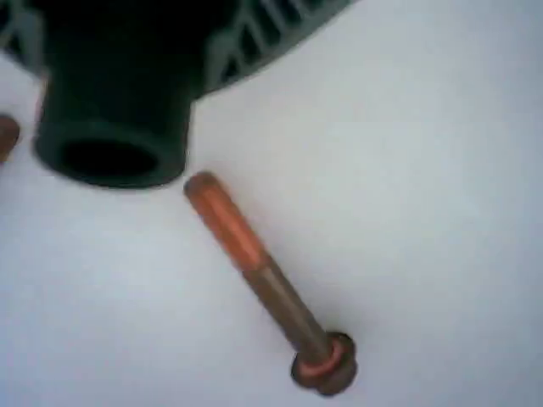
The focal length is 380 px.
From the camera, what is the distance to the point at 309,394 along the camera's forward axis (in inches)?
7.02

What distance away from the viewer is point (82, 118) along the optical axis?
5.5 cm

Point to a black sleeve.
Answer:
[109,124]

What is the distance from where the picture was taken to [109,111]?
0.183 ft

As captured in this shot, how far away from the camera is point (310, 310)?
20.5 cm
